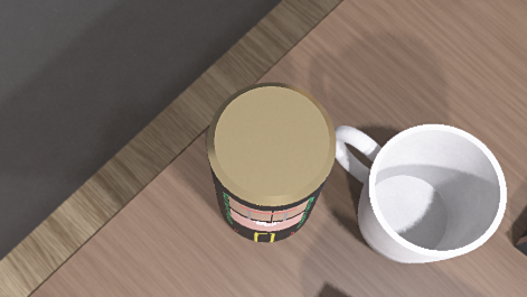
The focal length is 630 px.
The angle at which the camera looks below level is 72 deg.
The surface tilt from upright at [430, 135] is 3 deg.
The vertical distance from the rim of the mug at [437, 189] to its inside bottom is 7.6 cm.
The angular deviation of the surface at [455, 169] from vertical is 5 deg.
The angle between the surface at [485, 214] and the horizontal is 87 deg.
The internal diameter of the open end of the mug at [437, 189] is 7.0 cm.
